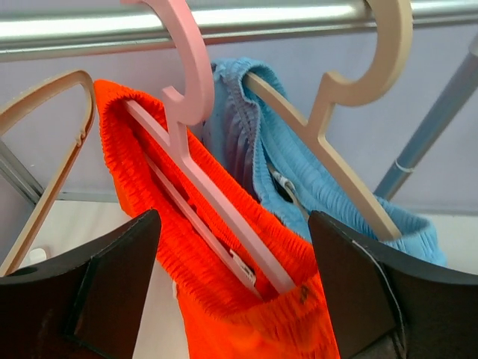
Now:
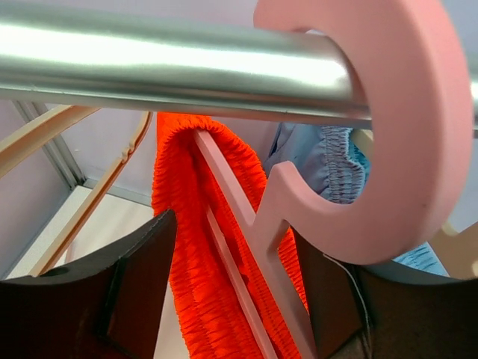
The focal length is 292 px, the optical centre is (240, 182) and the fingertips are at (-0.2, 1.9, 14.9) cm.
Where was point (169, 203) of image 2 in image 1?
[119, 163]
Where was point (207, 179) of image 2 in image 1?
[147, 143]
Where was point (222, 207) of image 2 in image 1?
[163, 158]
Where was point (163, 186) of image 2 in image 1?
[111, 149]
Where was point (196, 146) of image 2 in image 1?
[130, 115]
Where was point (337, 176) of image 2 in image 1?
[245, 117]
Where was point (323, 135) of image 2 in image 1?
[229, 90]
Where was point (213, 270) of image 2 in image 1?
[168, 208]
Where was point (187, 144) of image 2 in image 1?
[124, 118]
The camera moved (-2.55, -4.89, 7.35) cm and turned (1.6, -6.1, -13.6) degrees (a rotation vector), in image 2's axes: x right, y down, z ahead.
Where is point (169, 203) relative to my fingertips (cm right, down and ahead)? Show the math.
Match in image 1: (119, 163)
Lens distortion: small
Without the rotation = (119, 163) rotated by (-1.6, 6.1, 13.6) degrees = (161, 148)
Shift in y = 148 − 203 = -55 px
Pixels from centre = 148 − 182 = -34 px
Depth = (focal length × move down − pixels from centre × move ahead) / shift = (292 × (-4.89) − (-34) × 7.35) / (-55) = (-1427.88 − (-249.9)) / (-55) = -1177.98 / (-55) = 21.4 cm
Right of the camera = (x − centre x) × depth / focal length = (169 − 240) × 21.4 / 292 = -5.2 cm
Down from the camera = (y − centre y) × depth / focal length = (203 − 182) × 21.4 / 292 = 1.5 cm
Offset = (right, down, depth) − fingertips = (-5.2, 1.5, 21.4) − (-0.2, 1.9, 14.9) = (-5.0, -0.4, 6.5) cm
If I closed now, would that point be between the fingertips? no
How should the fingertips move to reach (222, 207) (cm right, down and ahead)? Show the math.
Match in image 1: (163, 158)
Lens distortion: small
Without the rotation = (163, 158) rotated by (-1.6, 6.1, 13.6) degrees = (202, 153)
Shift in y = 153 − 207 = -54 px
Pixels from centre = 153 − 182 = -29 px
Depth = (focal length × move down − pixels from centre × move ahead) / shift = (292 × (-4.89) − (-29) × 7.35) / (-54) = (-1427.88 − (-213.15)) / (-54) = -1214.73 / (-54) = 22.5 cm
Right of the camera = (x − centre x) × depth / focal length = (222 − 240) × 22.5 / 292 = -1.4 cm
Down from the camera = (y − centre y) × depth / focal length = (207 − 182) × 22.5 / 292 = 1.9 cm
Offset = (right, down, depth) − fingertips = (-1.4, 1.9, 22.5) − (-0.2, 1.9, 14.9) = (-1.2, 0.0, 7.6) cm
If I closed now, would that point be between the fingertips? no
